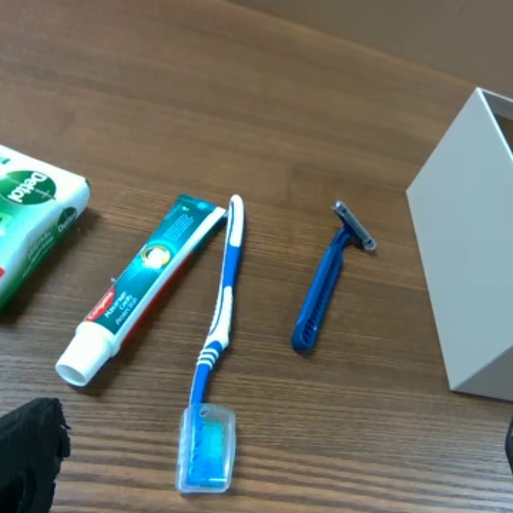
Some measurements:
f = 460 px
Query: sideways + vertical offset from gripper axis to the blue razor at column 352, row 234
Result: 4.5 cm right / 5.8 cm down.
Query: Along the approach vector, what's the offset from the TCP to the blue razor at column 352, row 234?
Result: 23.4 cm.
